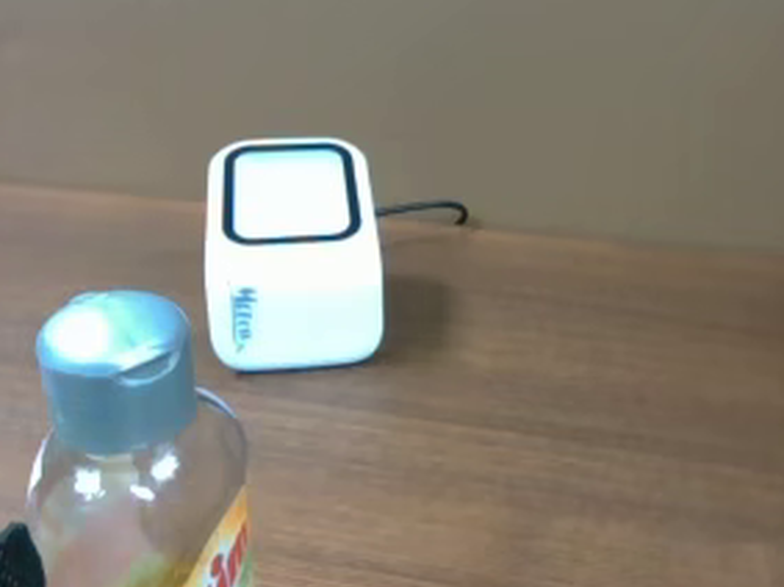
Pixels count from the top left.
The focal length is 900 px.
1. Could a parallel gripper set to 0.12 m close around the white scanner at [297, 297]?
yes
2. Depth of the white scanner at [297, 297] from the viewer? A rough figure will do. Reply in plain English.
The distance from the camera to the white scanner at [297, 297] is 46 cm.
